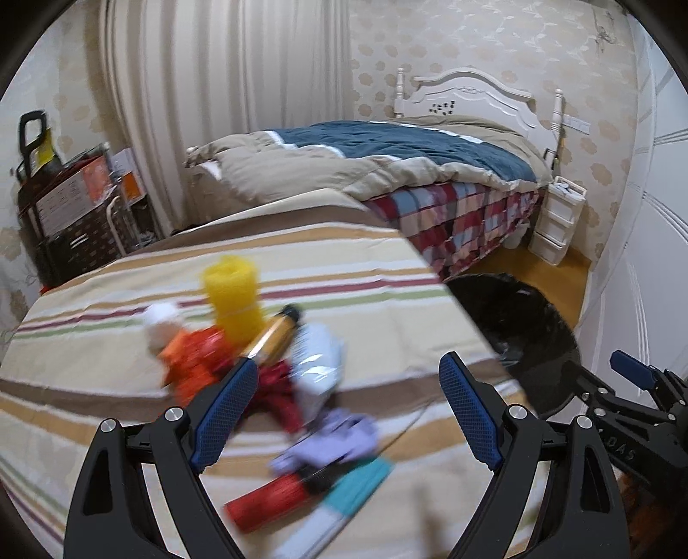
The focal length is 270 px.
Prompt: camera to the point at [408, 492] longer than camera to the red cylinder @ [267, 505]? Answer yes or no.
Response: Yes.

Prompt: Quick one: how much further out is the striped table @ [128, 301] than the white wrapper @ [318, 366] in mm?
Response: 84

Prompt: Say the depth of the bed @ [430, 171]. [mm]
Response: 594

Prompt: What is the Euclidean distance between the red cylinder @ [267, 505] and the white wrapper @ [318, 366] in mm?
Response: 104

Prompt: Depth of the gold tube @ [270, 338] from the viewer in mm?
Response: 206

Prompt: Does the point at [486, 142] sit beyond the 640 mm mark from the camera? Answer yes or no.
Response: Yes.

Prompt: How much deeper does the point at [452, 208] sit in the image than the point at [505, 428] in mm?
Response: 638

